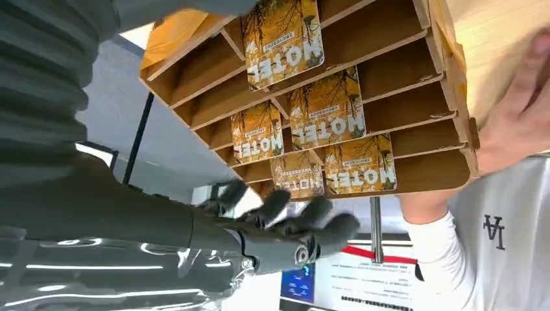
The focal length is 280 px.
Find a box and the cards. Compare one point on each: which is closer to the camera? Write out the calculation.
Box: at (402, 39), depth: about 13.6 cm
Cards: at (325, 116), depth: about 18.2 cm
Compare the depths: 13.6 < 18.2
Answer: box
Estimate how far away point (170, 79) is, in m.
0.230
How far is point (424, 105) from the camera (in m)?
0.170
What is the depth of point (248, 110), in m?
0.229
